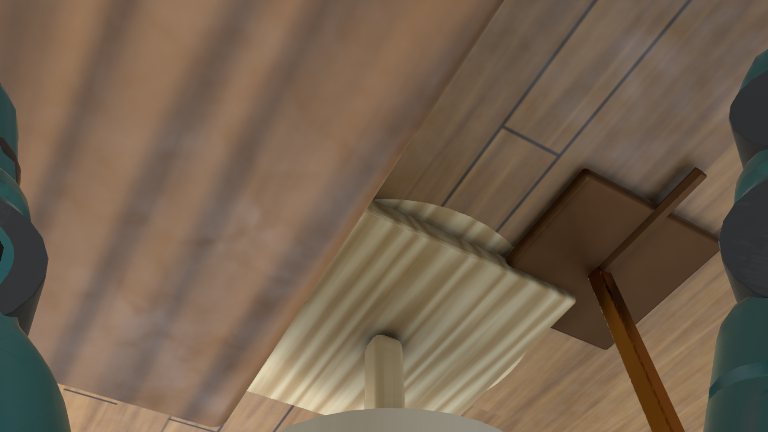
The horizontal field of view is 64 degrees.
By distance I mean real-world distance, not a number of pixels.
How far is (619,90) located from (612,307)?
15.86 inches

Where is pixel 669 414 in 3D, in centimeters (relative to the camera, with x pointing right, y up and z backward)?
(45.0, -31.3, -96.8)

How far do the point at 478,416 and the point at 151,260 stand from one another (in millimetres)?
1418

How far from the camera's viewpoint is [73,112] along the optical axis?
0.264m

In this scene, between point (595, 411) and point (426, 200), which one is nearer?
point (426, 200)

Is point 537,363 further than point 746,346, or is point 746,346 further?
point 537,363

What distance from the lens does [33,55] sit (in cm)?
24.9

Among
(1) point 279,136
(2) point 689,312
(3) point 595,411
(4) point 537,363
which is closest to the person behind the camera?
(1) point 279,136

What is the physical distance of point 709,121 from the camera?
1.087 meters

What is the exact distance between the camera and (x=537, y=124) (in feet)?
3.557

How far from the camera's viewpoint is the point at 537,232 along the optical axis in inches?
47.03

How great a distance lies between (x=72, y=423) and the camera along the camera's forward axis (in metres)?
1.580

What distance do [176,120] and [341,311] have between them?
1044 mm

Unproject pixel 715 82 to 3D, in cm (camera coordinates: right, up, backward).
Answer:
(56.2, 22.6, -104.2)

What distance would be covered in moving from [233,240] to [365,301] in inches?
38.35

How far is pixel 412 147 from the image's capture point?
43.62 inches

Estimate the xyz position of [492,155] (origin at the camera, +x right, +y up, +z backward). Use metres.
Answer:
(0.198, 0.110, -1.121)

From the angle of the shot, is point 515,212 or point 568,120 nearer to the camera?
point 568,120

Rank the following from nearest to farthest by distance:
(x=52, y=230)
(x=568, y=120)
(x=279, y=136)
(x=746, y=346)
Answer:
(x=746, y=346) < (x=279, y=136) < (x=52, y=230) < (x=568, y=120)

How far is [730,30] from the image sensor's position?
988 mm

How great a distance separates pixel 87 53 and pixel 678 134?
3.523 ft

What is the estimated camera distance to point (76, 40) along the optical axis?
0.245m

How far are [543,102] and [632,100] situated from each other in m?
0.154
